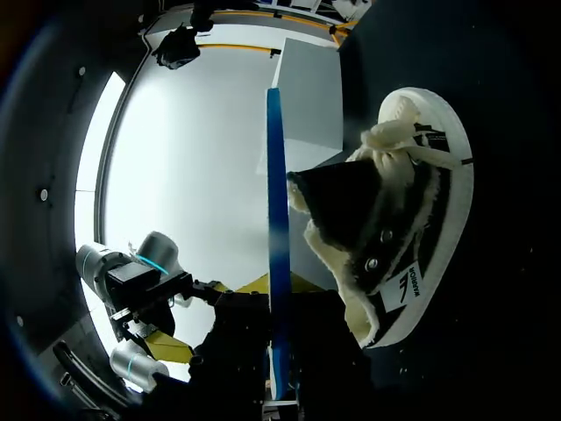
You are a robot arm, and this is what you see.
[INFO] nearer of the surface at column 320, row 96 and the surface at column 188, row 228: the surface at column 320, row 96
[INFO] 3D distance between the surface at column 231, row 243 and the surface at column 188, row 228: 0.41 meters
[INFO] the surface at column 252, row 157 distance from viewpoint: 1.51 meters
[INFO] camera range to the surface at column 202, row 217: 1.45 meters
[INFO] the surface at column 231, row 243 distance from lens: 1.49 meters
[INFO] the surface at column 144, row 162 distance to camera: 1.34 meters
